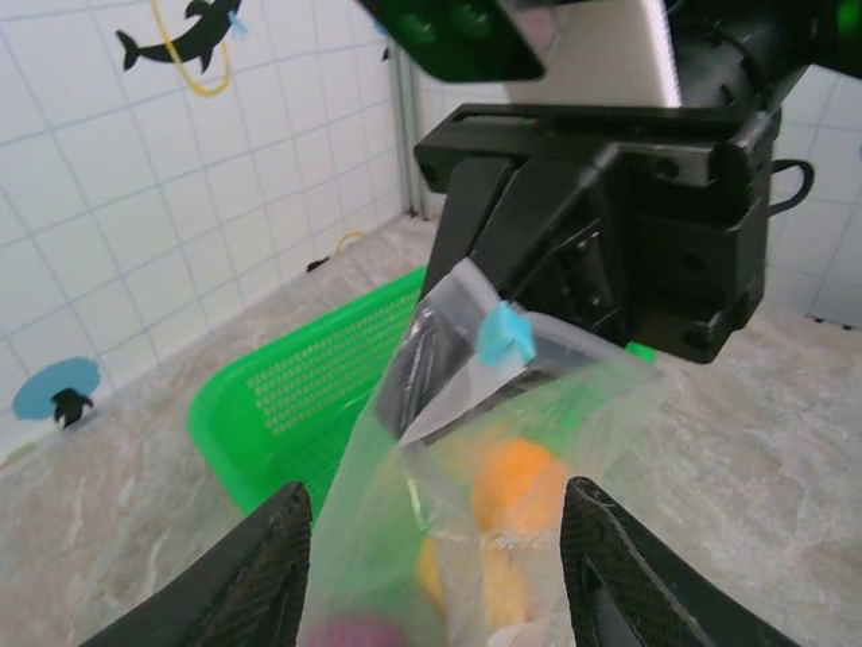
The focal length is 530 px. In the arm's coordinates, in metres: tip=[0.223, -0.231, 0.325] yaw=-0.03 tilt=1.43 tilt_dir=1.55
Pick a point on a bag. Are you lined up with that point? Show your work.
Bag: at (499, 403)
Going straight down, the gripper lands: below the image
Gap right in the image ≈ 0.014 m
Gap up in the image ≈ 0.030 m
Image right, in the arm's axes = (cos(yaw), sin(yaw)) = (cos(-0.03), sin(-0.03)) = (1.000, -0.030)
Image up, in the arm's axes = (-sin(yaw), cos(yaw)) = (0.030, 1.000)
Move = gap right × image right + gap up × image up = 0.014 × (1.000, -0.030) + 0.030 × (0.030, 1.000) = (0.015, 0.030) m
Goal = tip + move = (0.223, -0.231) + (0.015, 0.030) = (0.238, -0.201) m
Length of the move = √(0.015² + 0.030²) = 0.034 m
Lined up (within 0.02 m)? 0.034 ≥ 0.02, so no
